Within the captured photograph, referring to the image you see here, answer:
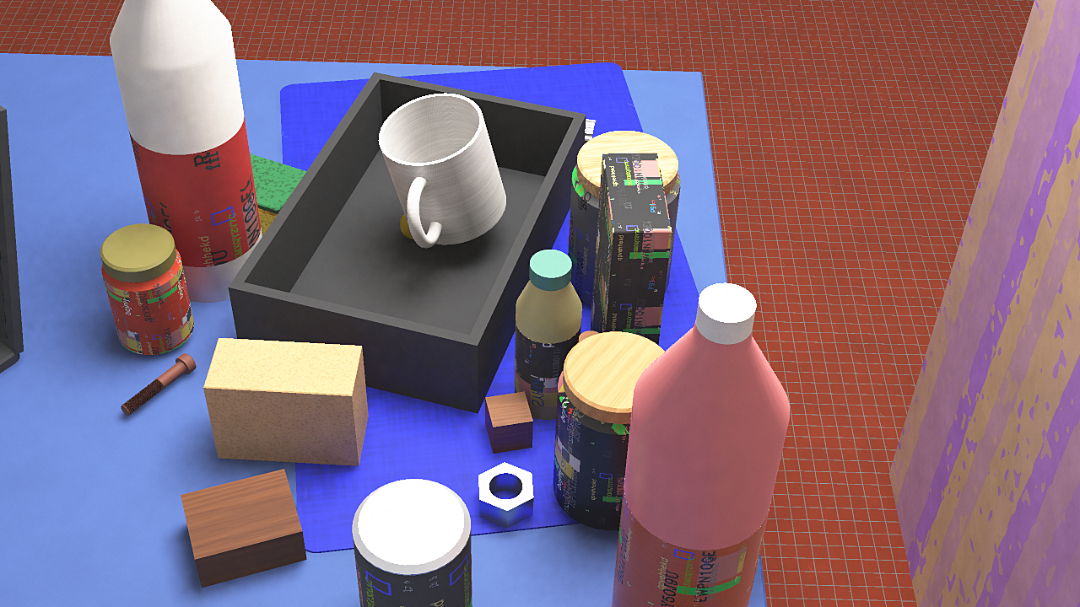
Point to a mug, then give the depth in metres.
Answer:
(450,183), 1.131 metres

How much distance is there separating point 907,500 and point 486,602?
967 millimetres

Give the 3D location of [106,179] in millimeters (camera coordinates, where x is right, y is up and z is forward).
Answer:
(-394, 112, 1285)

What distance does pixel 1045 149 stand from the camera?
1341 mm

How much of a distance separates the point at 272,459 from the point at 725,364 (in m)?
0.432

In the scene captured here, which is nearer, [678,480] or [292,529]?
[678,480]

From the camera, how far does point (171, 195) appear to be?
1094mm

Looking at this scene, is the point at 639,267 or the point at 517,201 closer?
the point at 639,267

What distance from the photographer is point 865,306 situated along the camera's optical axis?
2.119 meters

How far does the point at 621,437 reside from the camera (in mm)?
936

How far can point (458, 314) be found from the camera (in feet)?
3.817

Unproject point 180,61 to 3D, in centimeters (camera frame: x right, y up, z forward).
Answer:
(-25.7, 17.3, 101.3)

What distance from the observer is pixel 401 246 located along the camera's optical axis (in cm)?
122.2

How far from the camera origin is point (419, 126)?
46.79 inches

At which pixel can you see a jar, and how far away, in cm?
(596, 424), 93.5 cm

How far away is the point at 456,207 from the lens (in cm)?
115.1

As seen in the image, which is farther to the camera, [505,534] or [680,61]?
[680,61]

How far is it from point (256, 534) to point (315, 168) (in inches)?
13.68

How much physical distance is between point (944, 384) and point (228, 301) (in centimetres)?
87.4
